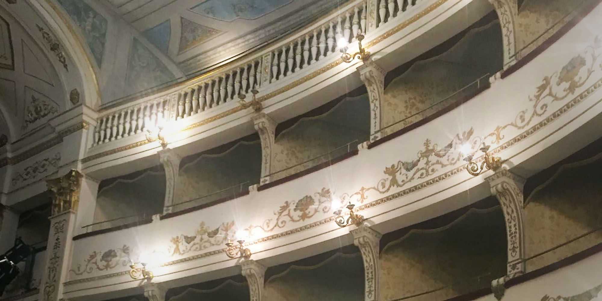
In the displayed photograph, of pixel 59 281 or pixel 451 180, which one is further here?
pixel 59 281

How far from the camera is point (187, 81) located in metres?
13.7

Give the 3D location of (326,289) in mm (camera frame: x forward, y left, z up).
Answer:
(11602, -411, -2221)

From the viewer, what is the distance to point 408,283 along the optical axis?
1009cm

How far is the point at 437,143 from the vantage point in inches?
373

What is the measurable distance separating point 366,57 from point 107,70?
7115 mm

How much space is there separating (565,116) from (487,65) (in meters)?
3.56

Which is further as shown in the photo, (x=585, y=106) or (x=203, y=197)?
(x=203, y=197)

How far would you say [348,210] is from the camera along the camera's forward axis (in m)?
10.2

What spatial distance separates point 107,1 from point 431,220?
9.76 metres

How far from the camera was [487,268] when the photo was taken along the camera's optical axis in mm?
10305

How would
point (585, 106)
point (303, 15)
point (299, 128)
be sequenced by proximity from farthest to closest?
point (303, 15), point (299, 128), point (585, 106)

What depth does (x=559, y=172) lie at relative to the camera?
330 inches

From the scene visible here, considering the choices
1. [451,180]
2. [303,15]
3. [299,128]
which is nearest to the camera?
[451,180]

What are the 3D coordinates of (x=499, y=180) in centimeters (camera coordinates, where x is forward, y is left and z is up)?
(840, -229, -35)

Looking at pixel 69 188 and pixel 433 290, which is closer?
pixel 433 290

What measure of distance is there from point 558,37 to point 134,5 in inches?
422

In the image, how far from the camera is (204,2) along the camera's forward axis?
52.5ft

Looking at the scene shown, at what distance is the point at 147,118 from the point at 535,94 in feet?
26.6

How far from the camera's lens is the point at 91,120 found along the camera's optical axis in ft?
48.8

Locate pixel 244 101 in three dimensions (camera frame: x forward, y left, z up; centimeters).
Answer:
(1259, 98, 85)

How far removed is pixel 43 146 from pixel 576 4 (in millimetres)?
11045

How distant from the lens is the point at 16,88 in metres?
16.3
